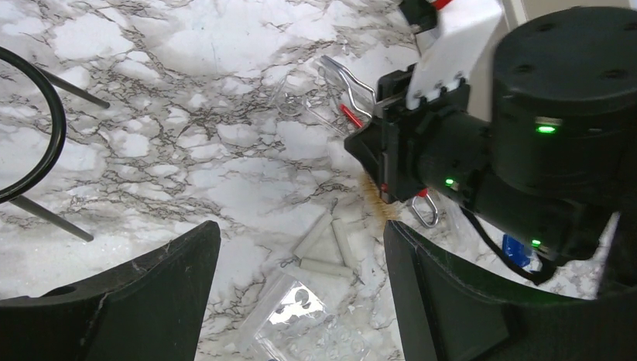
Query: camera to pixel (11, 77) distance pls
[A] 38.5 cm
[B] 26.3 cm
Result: B
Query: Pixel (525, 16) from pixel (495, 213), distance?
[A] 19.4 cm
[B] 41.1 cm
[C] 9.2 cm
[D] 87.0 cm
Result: B
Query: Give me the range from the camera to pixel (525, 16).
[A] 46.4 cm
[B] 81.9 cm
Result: A
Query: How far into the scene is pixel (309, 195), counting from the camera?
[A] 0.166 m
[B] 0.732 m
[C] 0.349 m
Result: C
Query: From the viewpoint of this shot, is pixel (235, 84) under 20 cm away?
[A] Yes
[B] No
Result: B
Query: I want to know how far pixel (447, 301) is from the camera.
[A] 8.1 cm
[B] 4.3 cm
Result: A
